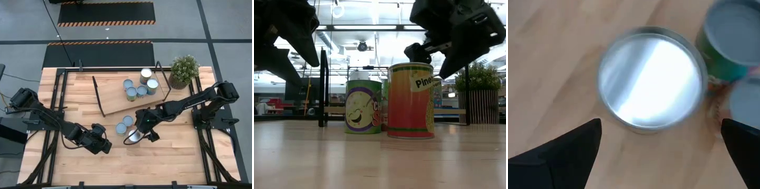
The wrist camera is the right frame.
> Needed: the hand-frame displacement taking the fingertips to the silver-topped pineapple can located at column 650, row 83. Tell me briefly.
You'd move 0.9 centimeters to the left, 2.6 centimeters up and 0.5 centimeters forward.
